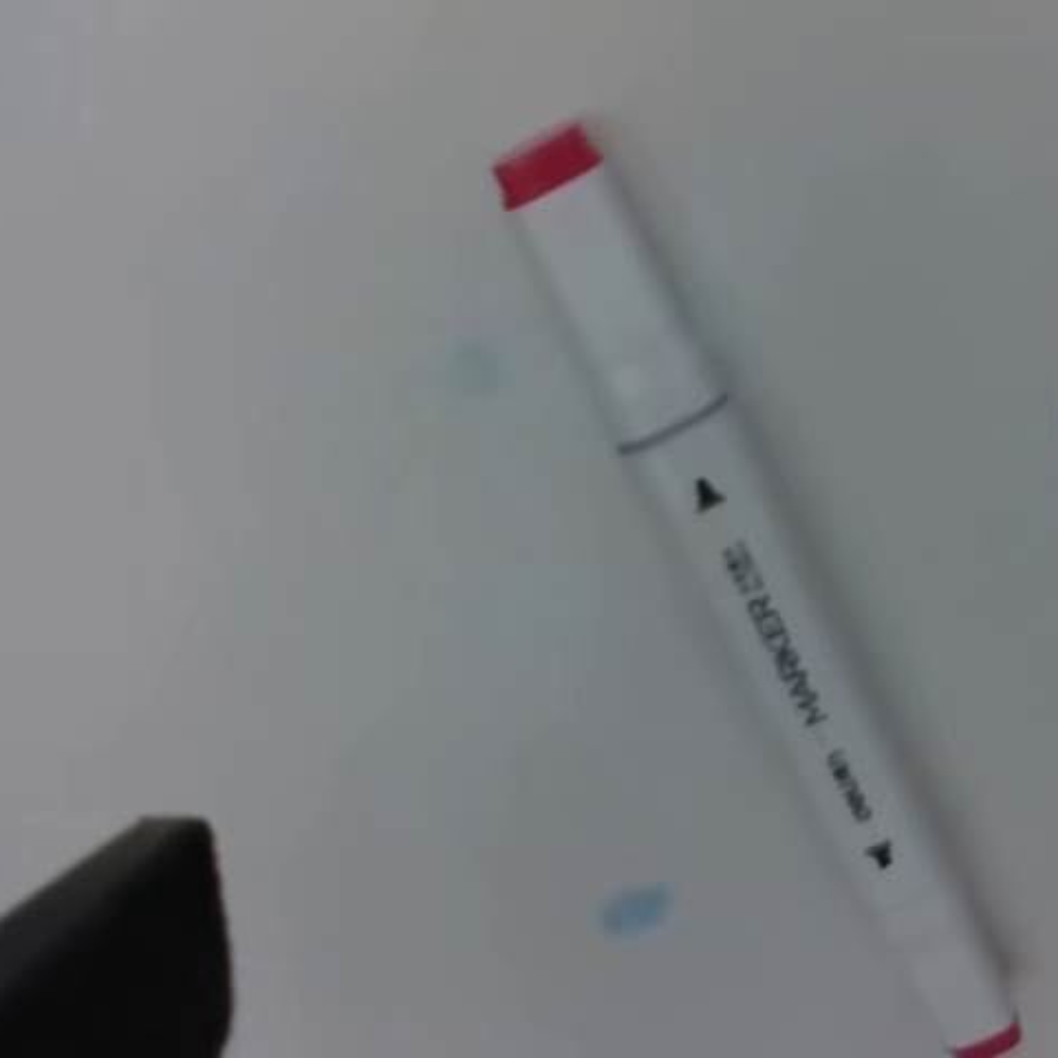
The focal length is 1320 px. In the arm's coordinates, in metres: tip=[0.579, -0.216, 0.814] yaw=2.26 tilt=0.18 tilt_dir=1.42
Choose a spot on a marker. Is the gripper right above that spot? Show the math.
Marker: at (746, 585)
Where the gripper would land: (656, 484)
Offset right in the image ≈ 0.013 m
Offset up in the image ≈ -0.017 m
Image right, in the arm's axes = (cos(yaw), sin(yaw)) = (cos(2.26), sin(2.26)) = (-0.636, 0.772)
Image up, in the arm's axes = (-sin(yaw), cos(yaw)) = (-0.772, -0.636)
Move = offset right × image right + offset up × image up = 0.013 × (-0.636, 0.772) + (-0.017) × (-0.772, -0.636) = (0.005, 0.021) m
New position = tip + move = (0.579, -0.216) + (0.005, 0.021) = (0.584, -0.195) m
Distance to move = √(0.005² + 0.021²) = 0.022 m
Lined up (within 0.02 m)? 0.022 ≥ 0.02, so no
